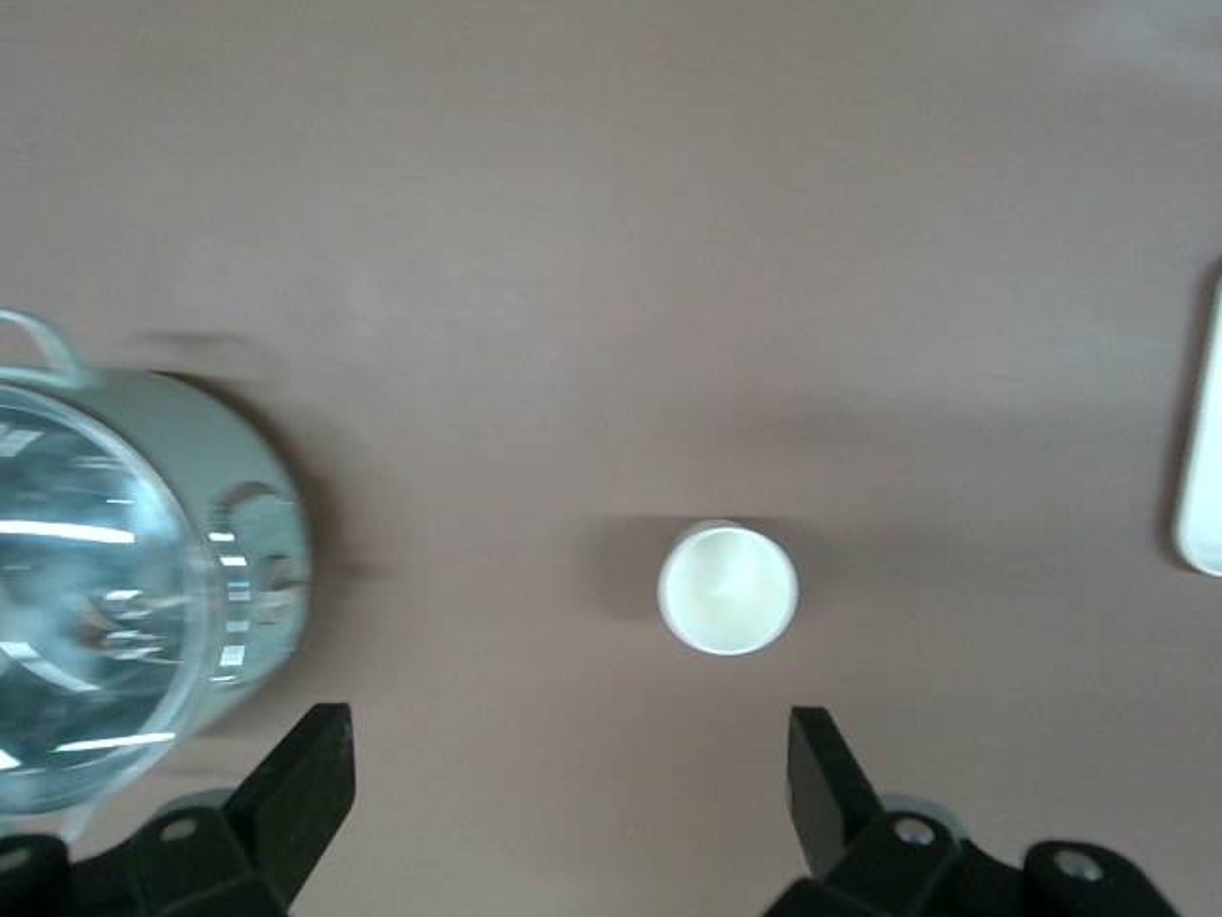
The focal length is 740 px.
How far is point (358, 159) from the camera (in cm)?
48.9
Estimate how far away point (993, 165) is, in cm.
48.1
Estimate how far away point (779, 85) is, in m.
0.477
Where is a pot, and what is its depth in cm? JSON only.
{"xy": [134, 575], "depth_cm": 47.2}
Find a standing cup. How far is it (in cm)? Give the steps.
Location: (726, 587)
Edge pixels: (665, 560), (790, 622)
Apparent span = sqrt((790 - 665)**2 + (622 - 560)**2) = 140 px
Physical span ~ 8.1 cm
Depth = focal length * physical span / apparent span = 740 * 8.1 / 140 = 42.8 cm
